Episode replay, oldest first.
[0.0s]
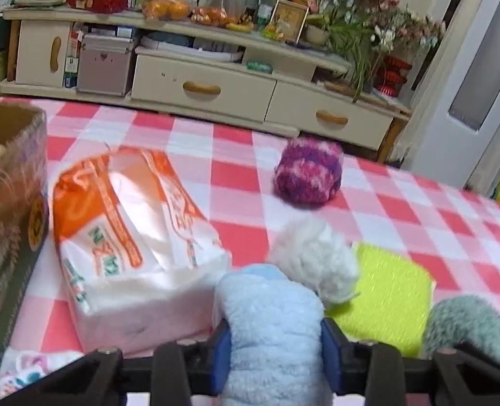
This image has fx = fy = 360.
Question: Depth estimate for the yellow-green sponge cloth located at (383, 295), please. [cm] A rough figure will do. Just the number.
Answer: 26

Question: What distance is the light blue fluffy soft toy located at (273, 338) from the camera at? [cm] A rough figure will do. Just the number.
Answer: 12

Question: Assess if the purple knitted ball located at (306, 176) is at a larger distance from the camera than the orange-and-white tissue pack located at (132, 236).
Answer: yep

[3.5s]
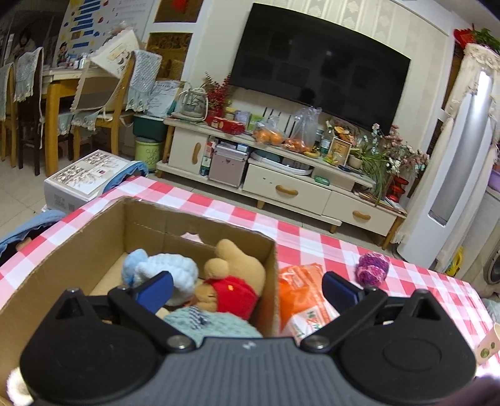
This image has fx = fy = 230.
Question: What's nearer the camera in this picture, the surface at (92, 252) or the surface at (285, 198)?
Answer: surface at (92, 252)

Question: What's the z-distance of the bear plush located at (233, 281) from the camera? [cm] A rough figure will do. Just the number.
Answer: 22

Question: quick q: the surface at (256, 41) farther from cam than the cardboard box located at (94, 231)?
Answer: yep

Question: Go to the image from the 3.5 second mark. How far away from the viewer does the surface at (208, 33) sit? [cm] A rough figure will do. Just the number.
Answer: 126

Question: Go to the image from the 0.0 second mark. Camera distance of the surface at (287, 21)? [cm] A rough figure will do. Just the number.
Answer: 127

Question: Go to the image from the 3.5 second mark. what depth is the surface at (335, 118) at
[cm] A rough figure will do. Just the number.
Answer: 141

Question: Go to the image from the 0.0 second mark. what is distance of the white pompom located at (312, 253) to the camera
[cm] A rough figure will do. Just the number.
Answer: 23

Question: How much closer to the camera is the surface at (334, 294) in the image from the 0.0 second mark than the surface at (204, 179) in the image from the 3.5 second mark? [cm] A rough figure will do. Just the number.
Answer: 121

